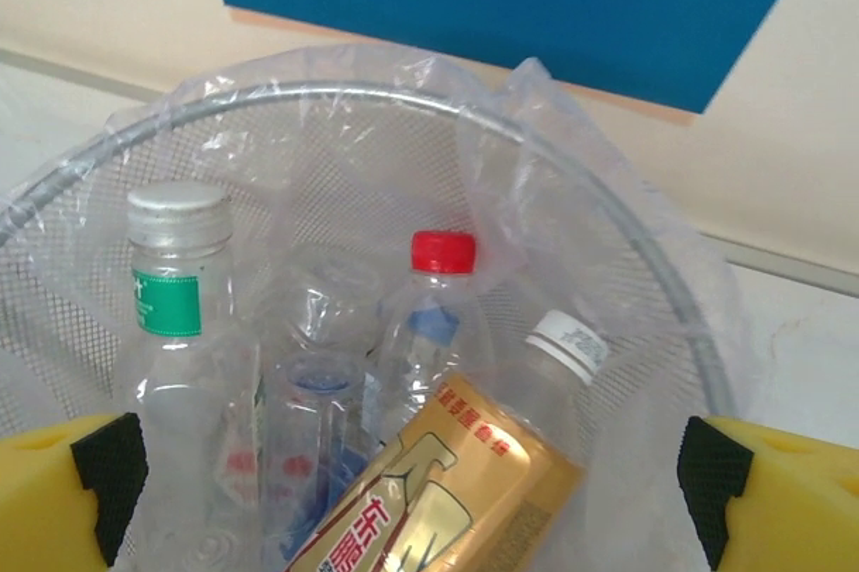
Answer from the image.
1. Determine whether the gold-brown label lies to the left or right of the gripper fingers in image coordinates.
right
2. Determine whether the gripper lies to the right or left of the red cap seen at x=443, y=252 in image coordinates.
left
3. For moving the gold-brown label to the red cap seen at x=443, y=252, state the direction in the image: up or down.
up
